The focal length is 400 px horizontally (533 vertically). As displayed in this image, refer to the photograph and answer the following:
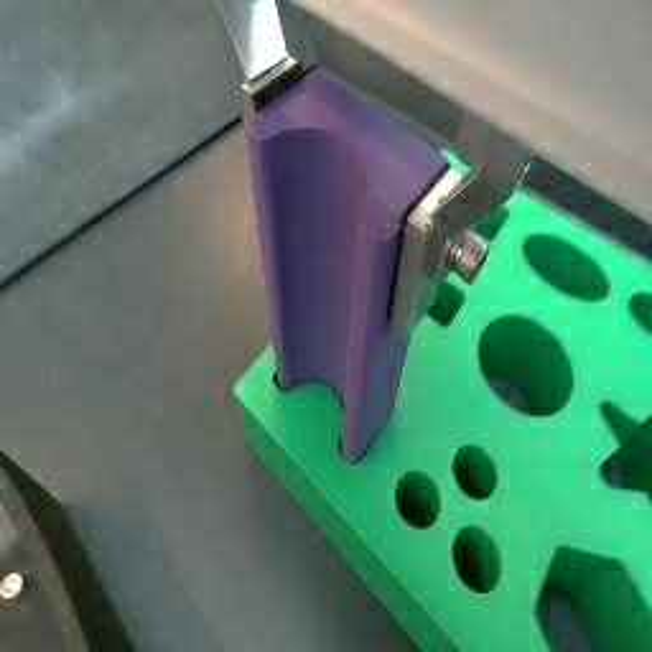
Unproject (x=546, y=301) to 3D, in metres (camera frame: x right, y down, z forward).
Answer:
(0.139, -0.011, 0.242)

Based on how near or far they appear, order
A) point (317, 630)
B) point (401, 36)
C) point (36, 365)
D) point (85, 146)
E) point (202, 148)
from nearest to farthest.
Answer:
point (401, 36), point (317, 630), point (36, 365), point (85, 146), point (202, 148)

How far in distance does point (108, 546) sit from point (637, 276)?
34.5 centimetres

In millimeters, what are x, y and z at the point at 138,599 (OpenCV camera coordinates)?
(-96, 110, 211)

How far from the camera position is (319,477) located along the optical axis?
7.54 inches

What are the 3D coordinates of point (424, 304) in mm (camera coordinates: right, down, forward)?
(31, -5, 119)

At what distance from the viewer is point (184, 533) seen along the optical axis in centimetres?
22.7

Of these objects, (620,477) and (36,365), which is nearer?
(620,477)

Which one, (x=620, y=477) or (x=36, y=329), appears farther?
(x=36, y=329)

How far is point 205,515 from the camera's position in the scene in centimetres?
23.2

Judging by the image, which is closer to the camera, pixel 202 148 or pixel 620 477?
pixel 620 477

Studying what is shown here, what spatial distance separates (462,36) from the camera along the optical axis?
0.237ft

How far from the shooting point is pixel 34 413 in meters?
0.263

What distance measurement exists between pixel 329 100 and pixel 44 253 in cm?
31.2

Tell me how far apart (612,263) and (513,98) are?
0.795 ft

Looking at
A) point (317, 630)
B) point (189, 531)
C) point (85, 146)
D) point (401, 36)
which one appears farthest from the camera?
point (85, 146)

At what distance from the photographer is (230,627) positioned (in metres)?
0.205

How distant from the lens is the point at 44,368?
0.920 ft

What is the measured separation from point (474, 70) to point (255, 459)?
8.31 inches

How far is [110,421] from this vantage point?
0.260 metres

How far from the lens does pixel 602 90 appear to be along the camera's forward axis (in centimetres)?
6.2

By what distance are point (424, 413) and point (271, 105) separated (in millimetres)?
139
